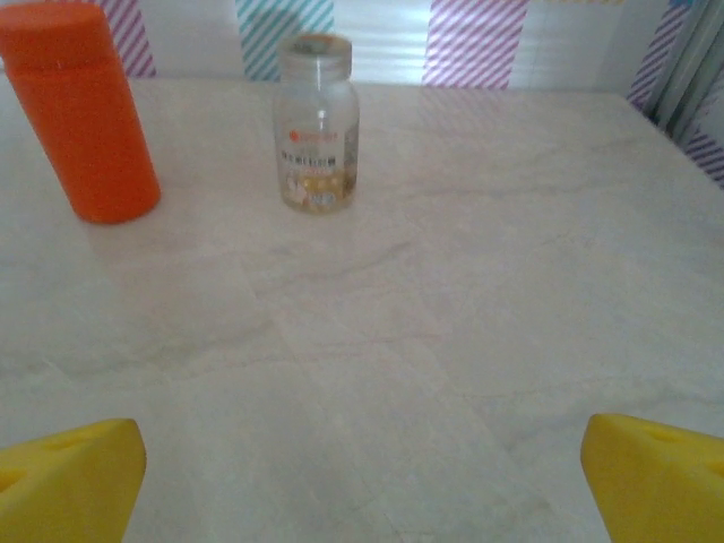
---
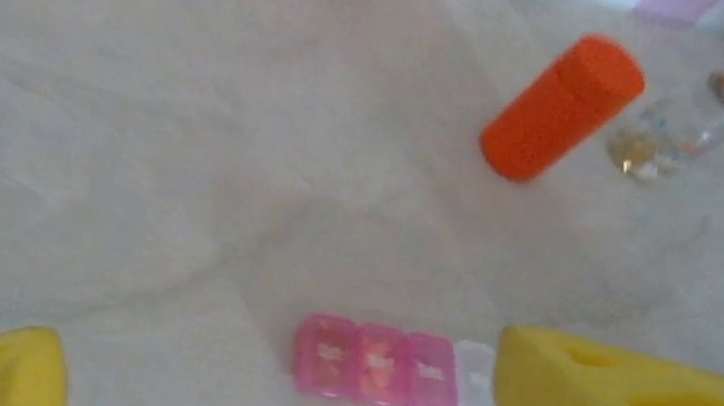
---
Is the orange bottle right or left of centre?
right
